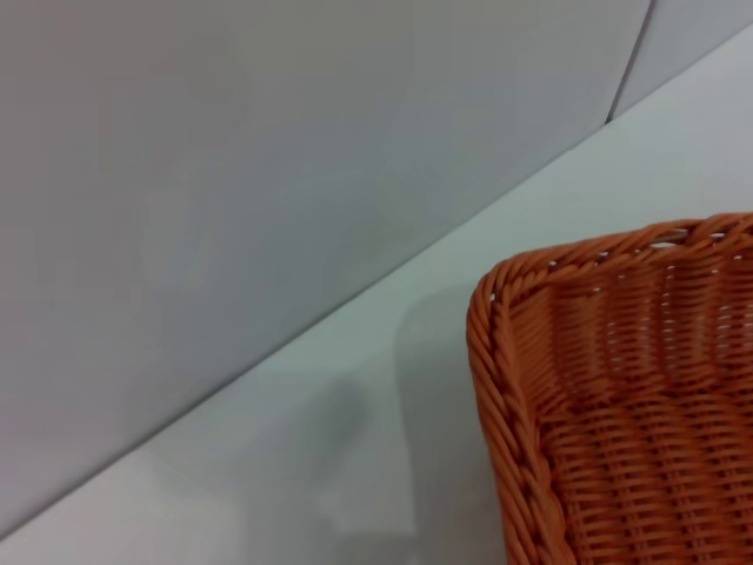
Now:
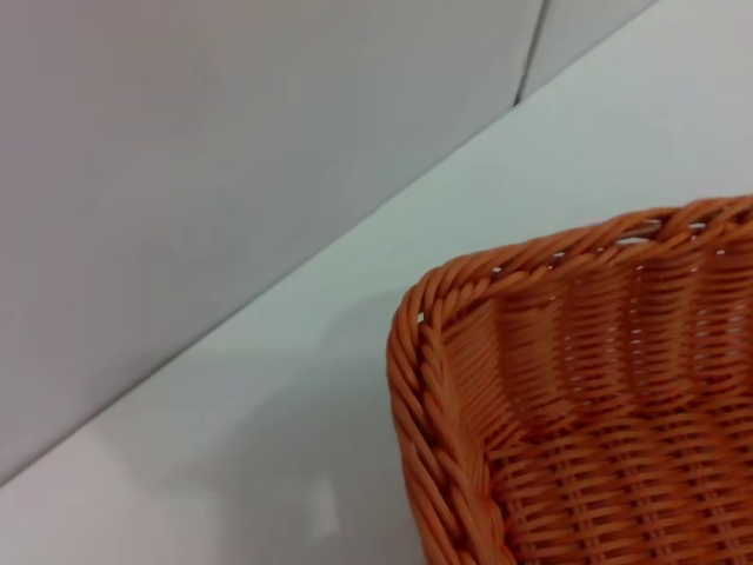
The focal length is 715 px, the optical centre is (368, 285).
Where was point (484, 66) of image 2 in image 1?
[544, 101]
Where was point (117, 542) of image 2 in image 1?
[236, 474]
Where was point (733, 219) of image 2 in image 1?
[747, 231]
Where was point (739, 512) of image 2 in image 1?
[748, 474]
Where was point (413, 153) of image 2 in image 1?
[481, 171]
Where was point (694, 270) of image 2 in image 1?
[715, 271]
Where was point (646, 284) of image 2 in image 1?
[675, 281]
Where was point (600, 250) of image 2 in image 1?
[637, 251]
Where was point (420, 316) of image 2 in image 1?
[492, 295]
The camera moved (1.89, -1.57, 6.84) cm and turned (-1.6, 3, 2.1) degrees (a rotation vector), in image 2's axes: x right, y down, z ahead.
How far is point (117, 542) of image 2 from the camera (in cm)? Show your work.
In image 1: (236, 474)
Lens distortion: small
With the camera's turn undone = (236, 474) rotated by (1.6, -3, -2.1) degrees = (205, 460)
Disparity in x = 205 − 117 = 88 px
Pixels from centre = 205 − 368 = -163 px
Depth = (focal length × move right − pixels from centre × move ahead) / disparity = (715 × 1.89 − (-163) × 6.84) / 88 = (1351.35 − (-1114.92)) / 88 = 2466.27 / 88 = 28.0 cm
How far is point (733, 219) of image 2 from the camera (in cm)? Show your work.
In image 1: (747, 231)
Lens distortion: small
With the camera's turn undone = (747, 231) rotated by (1.6, -3, -2.1) degrees = (699, 200)
Disparity in x = 699 − 733 = -34 px
Pixels from centre = 699 − 368 = 331 px
Depth = (focal length × move right − pixels from centre × move ahead) / disparity = (715 × 1.89 − 331 × 6.84) / (-34) = (1351.35 − 2264.04) / (-34) = -912.69 / (-34) = 26.8 cm
